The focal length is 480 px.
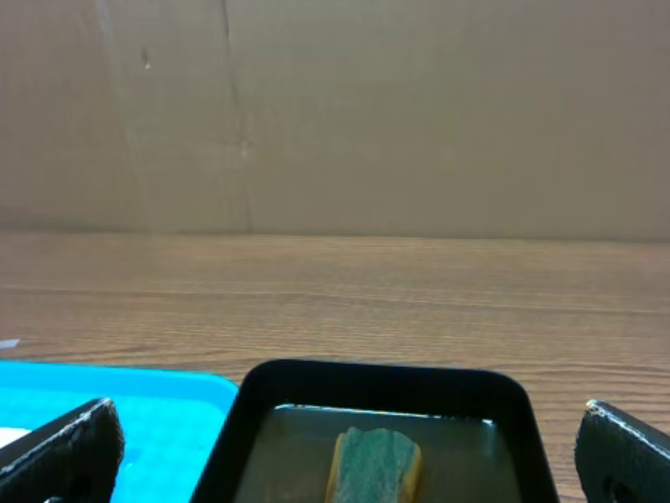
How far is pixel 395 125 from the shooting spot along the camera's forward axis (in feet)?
1.858

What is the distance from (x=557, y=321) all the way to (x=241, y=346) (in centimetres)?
29.5

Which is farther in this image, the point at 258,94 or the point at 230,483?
the point at 258,94

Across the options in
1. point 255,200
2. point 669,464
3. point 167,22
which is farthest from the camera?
point 255,200

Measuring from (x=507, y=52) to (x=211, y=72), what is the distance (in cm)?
33.8

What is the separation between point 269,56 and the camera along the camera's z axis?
54.5 cm

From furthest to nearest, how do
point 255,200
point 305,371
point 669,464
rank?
point 255,200 > point 305,371 > point 669,464

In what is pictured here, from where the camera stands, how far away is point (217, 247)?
24.18 inches

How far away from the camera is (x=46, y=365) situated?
1.241 ft

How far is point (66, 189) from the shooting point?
65.2 cm

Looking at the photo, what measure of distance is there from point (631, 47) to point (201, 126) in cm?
49.8

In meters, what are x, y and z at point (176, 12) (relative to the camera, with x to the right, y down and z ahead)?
(-0.177, -0.268, 0.533)

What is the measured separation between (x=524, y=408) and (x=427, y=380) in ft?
0.210

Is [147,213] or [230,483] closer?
[230,483]

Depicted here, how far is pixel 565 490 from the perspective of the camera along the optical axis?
0.283m

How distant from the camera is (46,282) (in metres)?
0.545

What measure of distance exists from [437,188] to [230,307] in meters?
0.293

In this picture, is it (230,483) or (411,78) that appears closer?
(230,483)

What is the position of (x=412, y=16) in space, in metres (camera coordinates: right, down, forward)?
(0.085, -0.255, 0.512)

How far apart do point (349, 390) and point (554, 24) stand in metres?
0.441

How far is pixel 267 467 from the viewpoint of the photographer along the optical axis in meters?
0.302

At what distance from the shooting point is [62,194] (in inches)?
25.78

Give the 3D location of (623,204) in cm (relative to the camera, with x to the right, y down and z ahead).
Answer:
(36.0, -5.9, 58.1)
